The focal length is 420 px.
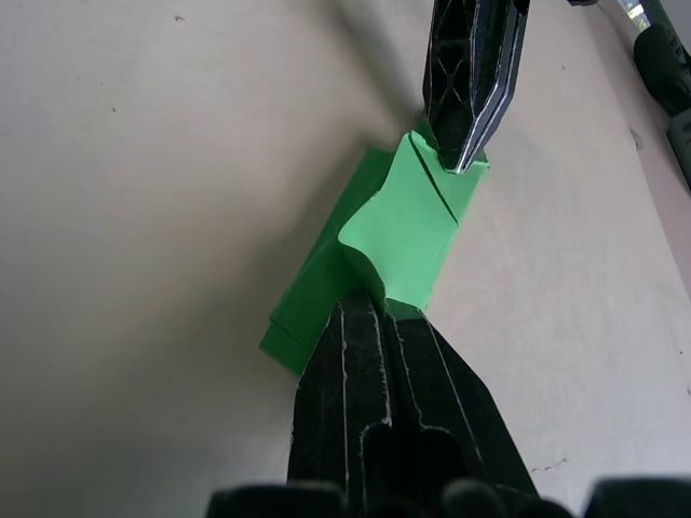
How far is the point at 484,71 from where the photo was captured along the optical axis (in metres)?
0.133

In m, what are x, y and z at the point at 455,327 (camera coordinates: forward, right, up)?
(0.126, 0.033, -0.021)

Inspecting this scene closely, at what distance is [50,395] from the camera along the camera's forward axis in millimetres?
67

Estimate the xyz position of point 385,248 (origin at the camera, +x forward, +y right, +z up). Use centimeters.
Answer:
(11.4, 1.1, 0.2)

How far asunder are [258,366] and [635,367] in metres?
0.173

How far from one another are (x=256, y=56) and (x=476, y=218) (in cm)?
9.1

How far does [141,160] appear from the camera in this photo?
0.090 m

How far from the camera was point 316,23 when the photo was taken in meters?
0.141

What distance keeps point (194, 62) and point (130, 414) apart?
0.084 metres

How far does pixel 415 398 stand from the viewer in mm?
63

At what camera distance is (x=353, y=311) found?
9.1 cm

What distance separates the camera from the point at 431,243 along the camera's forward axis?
130mm

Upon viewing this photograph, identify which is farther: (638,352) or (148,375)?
(638,352)

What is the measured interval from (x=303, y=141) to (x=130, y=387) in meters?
0.078

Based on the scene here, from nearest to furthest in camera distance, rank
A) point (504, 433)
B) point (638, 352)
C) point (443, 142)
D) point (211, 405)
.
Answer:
point (504, 433) < point (211, 405) < point (443, 142) < point (638, 352)

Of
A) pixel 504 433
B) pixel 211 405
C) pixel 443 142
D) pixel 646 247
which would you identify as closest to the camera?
pixel 504 433

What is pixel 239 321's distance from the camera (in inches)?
3.55

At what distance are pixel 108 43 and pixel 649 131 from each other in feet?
1.179

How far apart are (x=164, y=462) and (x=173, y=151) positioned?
6.4 centimetres

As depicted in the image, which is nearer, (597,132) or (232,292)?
(232,292)

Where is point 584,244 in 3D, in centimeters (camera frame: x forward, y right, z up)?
(19.5, 11.1, 0.5)

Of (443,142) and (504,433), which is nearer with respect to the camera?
(504,433)

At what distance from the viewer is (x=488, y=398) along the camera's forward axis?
0.065 meters
